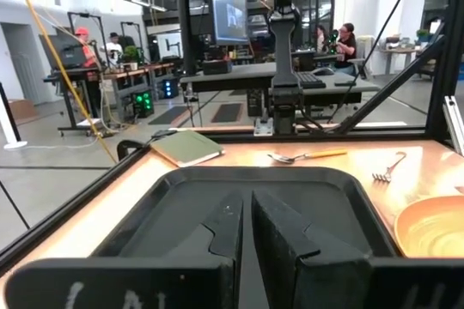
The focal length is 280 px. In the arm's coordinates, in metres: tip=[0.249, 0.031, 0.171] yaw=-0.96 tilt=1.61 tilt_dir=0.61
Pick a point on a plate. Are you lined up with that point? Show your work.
Plate: at (445, 223)
Going straight down, the gripper lands: below the image
Gap right in the image: about 0.274 m
Gap up in the image: about 0.224 m
Image right, in the arm's axes = (cos(yaw), sin(yaw)) = (cos(-0.96), sin(-0.96)) = (0.574, -0.819)
Image up, in the arm's axes = (-sin(yaw), cos(yaw)) = (0.819, 0.574)
Move = gap right * image right + gap up * image up = 0.274 * (0.574, -0.819) + 0.224 * (0.819, 0.574) = (0.341, -0.096) m
Target = tip + move = (0.249, 0.031) + (0.341, -0.096) = (0.590, -0.065) m
Distance to move = sqrt(0.341^2 + (-0.096)^2) = 0.354 m
Lined up (within 0.02 m)? 0.354 >= 0.02, so no
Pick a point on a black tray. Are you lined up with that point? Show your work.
Black tray: at (323, 192)
Going straight down, the gripper lands: below the image
Gap right in the image: about 0.148 m
Gap up in the image: about 0.330 m
Image right, in the arm's axes = (cos(yaw), sin(yaw)) = (cos(-0.96), sin(-0.96)) = (0.574, -0.819)
Image up, in the arm's axes = (-sin(yaw), cos(yaw)) = (0.819, 0.574)
Move = gap right * image right + gap up * image up = 0.148 * (0.574, -0.819) + 0.330 * (0.819, 0.574) = (0.355, 0.068) m
Target = tip + move = (0.249, 0.031) + (0.355, 0.068) = (0.604, 0.099) m
Distance to move = sqrt(0.355^2 + 0.068^2) = 0.361 m
Lined up (within 0.02 m)? 0.361 >= 0.02, so no
